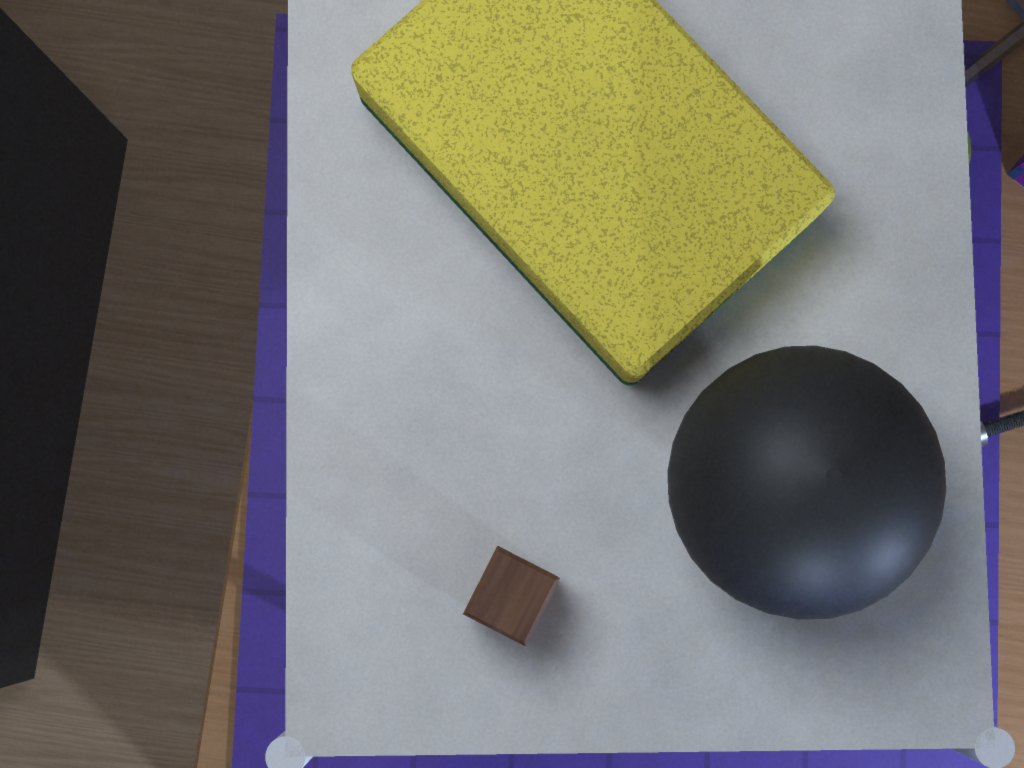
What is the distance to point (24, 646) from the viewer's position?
4.595 ft

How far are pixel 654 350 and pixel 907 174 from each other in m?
0.093

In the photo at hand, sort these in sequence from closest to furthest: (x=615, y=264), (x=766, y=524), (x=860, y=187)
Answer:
(x=766, y=524), (x=615, y=264), (x=860, y=187)

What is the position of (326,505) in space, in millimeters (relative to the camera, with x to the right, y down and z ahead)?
(-49, 32, 399)

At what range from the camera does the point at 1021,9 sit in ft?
2.532

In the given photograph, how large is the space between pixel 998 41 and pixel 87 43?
1018 mm

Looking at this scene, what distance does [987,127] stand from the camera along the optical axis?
2.534 feet

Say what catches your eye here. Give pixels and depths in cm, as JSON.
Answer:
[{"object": "ball", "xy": [806, 482], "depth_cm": 33.3}]

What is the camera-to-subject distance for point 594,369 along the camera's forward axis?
0.402 m

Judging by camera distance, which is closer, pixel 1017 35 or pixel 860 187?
pixel 860 187

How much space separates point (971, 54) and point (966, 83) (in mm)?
19

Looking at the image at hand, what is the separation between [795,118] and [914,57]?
0.037 m

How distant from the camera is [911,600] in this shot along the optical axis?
1.298 feet

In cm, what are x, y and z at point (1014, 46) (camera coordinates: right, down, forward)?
(25.9, -17.4, 77.1)

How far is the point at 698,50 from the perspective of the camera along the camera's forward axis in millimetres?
384

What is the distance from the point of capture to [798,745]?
392 mm

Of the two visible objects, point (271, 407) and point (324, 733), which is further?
point (271, 407)

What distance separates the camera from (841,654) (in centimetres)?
39.4
